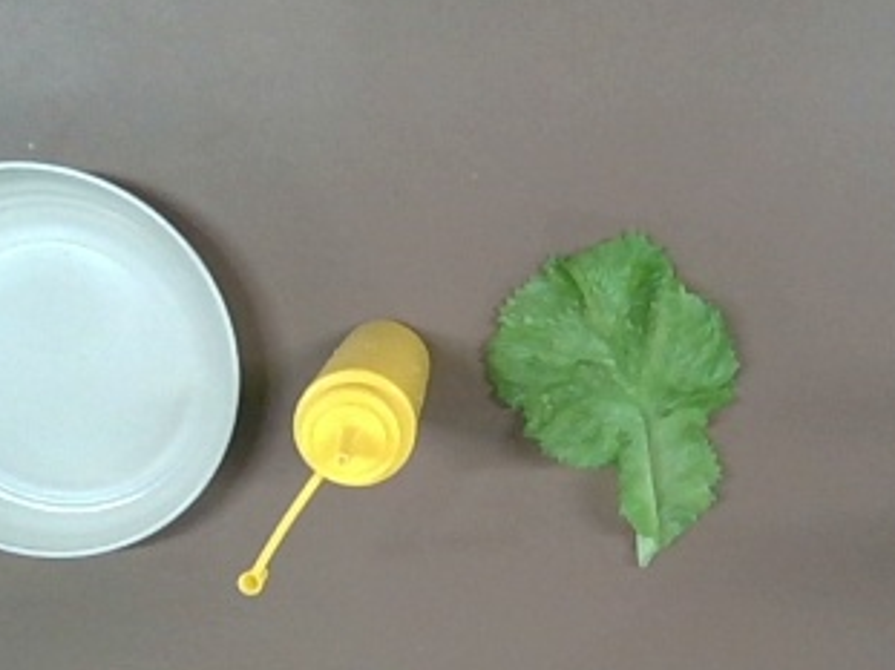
1. If I put my fingers on the right side of the yellow squeeze bottle @ column 361, row 409, from the camera's view, are they between the yellow squeeze bottle @ column 361, row 409 and the leaf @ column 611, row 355?
yes
2. If you number the objects in this photo along a horizontal line so that the leaf gets a smaller number than the yellow squeeze bottle @ column 361, row 409, do you start counting from the left or right?
right
